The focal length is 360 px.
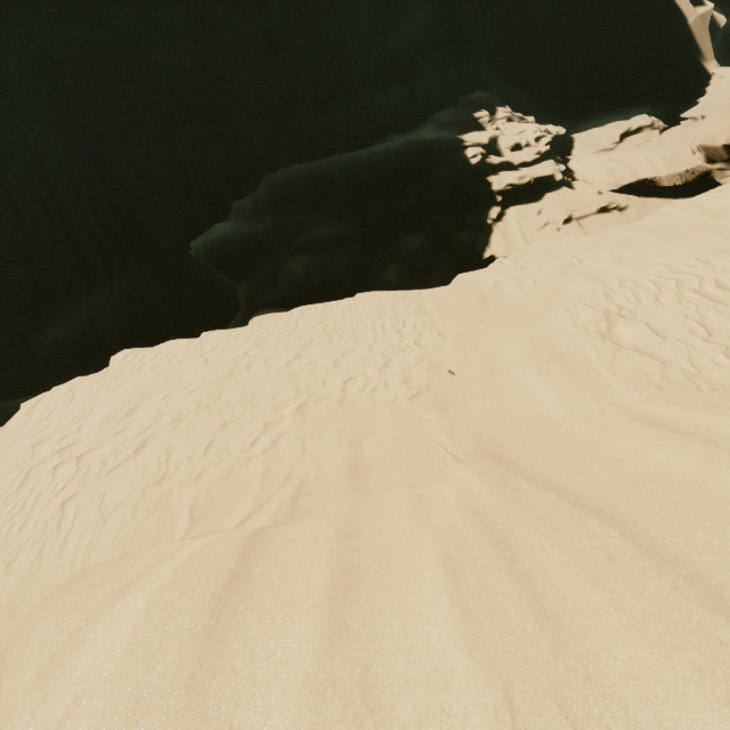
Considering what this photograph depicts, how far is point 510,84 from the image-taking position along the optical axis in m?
21.1

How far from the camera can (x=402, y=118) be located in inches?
779

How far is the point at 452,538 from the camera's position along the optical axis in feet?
7.51

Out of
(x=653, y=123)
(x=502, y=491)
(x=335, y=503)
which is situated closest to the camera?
(x=502, y=491)

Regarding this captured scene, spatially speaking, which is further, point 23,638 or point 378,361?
point 378,361

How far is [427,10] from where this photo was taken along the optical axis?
20.3m

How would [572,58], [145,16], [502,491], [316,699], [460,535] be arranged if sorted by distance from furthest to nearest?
[572,58], [145,16], [502,491], [460,535], [316,699]

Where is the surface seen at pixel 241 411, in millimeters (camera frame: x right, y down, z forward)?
(-2442, 912, 7203)

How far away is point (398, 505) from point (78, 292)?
77.5 feet

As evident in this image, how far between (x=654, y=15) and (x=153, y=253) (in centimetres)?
3065

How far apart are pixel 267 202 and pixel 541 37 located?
1825 centimetres

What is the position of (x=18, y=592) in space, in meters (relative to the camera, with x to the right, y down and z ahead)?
(-4.69, 3.09, 4.95)

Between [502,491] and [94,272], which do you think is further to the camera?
[94,272]

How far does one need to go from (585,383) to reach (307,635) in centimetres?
354

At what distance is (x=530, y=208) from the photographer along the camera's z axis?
667 inches

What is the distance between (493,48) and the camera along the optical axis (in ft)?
69.0

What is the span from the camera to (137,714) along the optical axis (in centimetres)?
170

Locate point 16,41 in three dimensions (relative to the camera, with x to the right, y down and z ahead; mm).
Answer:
(-15089, -14002, 15805)

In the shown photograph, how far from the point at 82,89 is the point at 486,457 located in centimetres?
2414

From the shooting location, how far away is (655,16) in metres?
19.9

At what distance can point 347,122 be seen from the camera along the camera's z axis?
64.5ft

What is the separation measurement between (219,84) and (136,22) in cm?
389

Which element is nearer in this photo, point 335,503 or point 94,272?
point 335,503
